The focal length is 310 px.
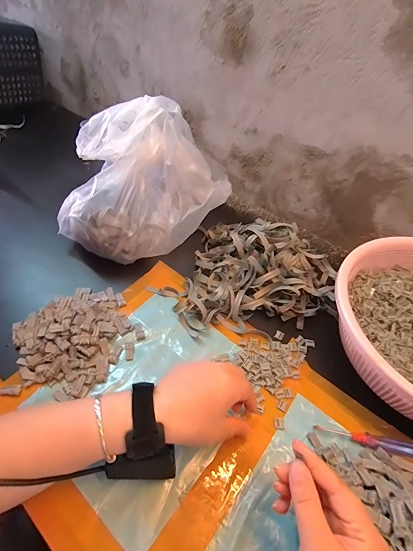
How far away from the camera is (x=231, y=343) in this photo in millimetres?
455

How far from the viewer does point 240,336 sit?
46.2cm

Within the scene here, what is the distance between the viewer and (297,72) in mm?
477

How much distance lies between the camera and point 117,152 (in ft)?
1.655

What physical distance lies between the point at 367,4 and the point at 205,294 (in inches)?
17.21

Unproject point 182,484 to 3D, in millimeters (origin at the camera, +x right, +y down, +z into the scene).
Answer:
(-25, 222, 344)

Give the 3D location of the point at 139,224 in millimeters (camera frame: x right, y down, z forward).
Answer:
(-109, -85, 503)

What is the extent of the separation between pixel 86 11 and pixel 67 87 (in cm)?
27.7

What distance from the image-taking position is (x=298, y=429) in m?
0.390

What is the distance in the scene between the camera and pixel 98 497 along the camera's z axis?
328 millimetres

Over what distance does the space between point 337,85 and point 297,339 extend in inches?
14.92

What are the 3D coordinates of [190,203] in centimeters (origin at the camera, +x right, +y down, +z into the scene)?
(-2.8, -12.9, 54.8)

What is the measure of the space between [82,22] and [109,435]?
901 millimetres

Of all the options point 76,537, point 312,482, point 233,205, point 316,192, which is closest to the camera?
point 312,482

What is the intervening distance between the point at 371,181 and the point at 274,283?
0.749 feet

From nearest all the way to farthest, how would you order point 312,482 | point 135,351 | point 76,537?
1. point 312,482
2. point 76,537
3. point 135,351

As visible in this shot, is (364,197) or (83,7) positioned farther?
(83,7)

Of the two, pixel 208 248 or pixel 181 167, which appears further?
pixel 208 248

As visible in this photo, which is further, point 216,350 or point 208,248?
point 208,248

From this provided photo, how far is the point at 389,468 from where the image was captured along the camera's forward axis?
0.367 meters

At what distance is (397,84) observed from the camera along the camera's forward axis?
0.410 m

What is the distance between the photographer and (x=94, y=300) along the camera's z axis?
1.558 feet

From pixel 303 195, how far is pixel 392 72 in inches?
9.04
